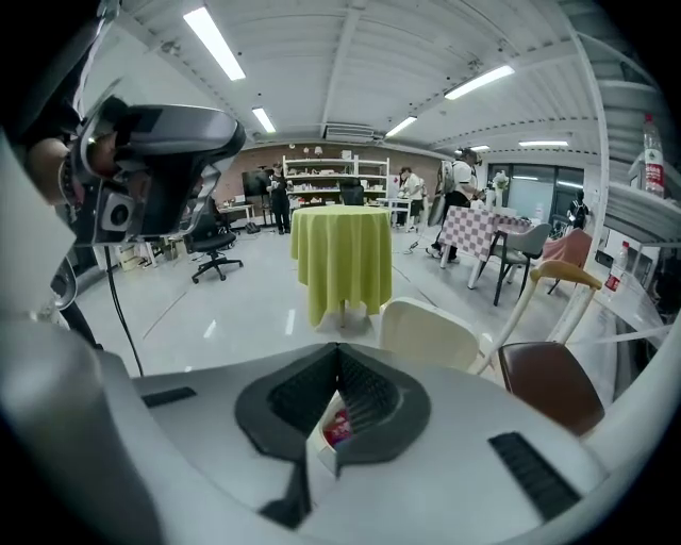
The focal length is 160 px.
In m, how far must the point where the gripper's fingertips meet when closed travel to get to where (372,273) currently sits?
0.792

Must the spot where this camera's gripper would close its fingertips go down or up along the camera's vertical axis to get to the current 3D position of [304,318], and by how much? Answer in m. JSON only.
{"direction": "down", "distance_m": 0.317}

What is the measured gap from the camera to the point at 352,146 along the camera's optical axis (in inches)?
159.03

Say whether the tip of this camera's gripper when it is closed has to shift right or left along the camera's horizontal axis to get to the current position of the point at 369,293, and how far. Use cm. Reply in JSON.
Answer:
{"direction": "right", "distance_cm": 18.0}

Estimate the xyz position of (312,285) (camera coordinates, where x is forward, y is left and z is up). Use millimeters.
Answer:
(898, 159, -105)

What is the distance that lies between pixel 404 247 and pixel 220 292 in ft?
8.509

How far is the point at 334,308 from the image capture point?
89.2cm

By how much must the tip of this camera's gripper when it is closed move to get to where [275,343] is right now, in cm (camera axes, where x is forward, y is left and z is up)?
(79.0, 39.5, -41.7)

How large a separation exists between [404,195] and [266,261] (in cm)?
331.9

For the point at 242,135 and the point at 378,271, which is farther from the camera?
the point at 378,271

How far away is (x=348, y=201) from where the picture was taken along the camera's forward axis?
273.8 centimetres

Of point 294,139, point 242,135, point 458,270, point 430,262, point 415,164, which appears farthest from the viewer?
point 415,164

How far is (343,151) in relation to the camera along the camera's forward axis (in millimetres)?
3818

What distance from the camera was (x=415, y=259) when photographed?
2049mm

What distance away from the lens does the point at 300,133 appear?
145.44 inches

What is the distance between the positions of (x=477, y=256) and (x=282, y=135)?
17.322 ft

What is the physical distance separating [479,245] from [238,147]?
1716mm

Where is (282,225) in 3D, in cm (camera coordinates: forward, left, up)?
(363.3, 137.5, 100.7)

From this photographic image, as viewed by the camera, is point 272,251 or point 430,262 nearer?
point 430,262

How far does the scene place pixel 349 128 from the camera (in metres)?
3.373

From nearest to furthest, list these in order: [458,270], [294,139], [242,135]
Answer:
1. [242,135]
2. [458,270]
3. [294,139]

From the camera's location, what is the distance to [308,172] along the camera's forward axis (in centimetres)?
409.4

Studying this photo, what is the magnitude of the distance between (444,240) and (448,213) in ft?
1.007

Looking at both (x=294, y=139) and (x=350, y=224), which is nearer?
(x=350, y=224)

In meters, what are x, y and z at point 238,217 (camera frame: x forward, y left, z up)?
(4.451, 3.194, 1.567)

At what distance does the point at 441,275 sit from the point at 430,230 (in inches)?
109.60

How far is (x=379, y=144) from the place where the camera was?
396.6 cm
